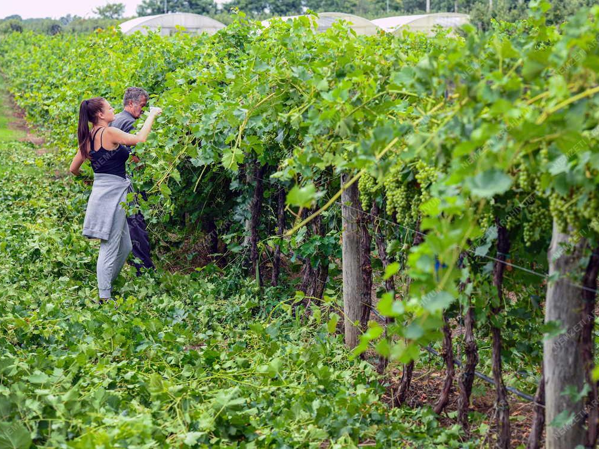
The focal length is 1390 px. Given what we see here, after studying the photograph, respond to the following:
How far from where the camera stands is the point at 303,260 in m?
11.0

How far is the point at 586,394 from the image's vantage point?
4.90 meters

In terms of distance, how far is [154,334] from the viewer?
343 inches

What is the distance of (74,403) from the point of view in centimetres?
650

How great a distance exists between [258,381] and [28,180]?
44.4ft

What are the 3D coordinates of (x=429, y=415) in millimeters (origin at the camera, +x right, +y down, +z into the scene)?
(643, 950, 6914)

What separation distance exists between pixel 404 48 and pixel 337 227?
9.75 ft

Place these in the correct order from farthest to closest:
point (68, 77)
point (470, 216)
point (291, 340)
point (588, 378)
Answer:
point (68, 77), point (291, 340), point (588, 378), point (470, 216)

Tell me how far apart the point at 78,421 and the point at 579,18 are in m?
3.21

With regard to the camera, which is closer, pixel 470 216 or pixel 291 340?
pixel 470 216

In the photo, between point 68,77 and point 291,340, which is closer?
point 291,340

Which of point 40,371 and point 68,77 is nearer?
point 40,371

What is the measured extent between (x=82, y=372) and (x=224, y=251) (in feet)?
20.0

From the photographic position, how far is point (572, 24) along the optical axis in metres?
3.83

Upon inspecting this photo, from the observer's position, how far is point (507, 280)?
645cm

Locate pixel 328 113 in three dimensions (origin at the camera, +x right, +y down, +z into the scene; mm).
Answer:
(116, -446, 5617)

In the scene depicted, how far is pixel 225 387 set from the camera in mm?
7418

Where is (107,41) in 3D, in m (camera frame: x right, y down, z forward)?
(-3.23, -3.09, 23.50)

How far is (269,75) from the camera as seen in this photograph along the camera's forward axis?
8141 mm

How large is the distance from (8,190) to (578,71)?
15675 mm

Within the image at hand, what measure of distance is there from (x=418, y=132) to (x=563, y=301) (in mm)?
791

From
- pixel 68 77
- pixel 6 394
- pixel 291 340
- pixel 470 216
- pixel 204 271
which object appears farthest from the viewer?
pixel 68 77

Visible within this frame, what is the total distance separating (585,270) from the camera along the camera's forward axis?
15.9 feet
